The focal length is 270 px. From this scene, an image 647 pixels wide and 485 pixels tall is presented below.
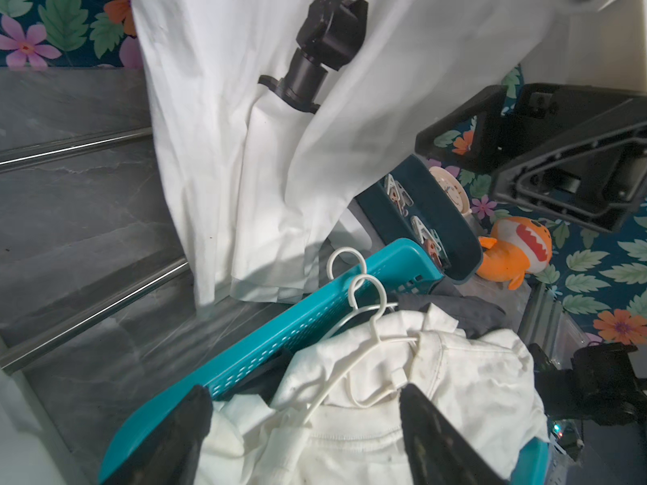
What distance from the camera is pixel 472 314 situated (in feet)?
0.989

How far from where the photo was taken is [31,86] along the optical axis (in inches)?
11.93

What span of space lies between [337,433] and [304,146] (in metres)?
0.236

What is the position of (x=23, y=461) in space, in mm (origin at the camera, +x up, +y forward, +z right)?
(-129, 158, -188)

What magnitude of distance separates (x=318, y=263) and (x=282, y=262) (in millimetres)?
70

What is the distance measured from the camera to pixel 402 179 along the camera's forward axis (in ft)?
1.880

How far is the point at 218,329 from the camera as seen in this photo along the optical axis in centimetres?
28.5

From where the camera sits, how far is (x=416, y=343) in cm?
25.1

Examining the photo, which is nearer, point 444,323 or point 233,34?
point 233,34

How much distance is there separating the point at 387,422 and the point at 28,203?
0.380 meters

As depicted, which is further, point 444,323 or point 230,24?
point 444,323

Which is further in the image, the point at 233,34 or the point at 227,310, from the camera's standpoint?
the point at 227,310

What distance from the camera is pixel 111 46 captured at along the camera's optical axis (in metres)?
0.370

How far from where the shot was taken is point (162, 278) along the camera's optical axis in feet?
0.821

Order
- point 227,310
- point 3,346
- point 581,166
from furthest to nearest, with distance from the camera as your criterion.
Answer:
point 227,310
point 3,346
point 581,166

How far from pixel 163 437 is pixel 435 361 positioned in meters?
0.233

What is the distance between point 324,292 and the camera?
24.3cm

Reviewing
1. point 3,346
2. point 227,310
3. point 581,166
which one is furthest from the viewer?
point 227,310

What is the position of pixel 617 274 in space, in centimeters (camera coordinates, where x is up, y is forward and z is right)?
(-6.6, 62.1, 63.7)

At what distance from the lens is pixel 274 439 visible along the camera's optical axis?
17.5 cm

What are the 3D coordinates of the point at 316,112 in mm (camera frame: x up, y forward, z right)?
(114, 256, -7)

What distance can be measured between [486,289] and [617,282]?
309 millimetres

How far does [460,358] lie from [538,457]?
14.2 centimetres
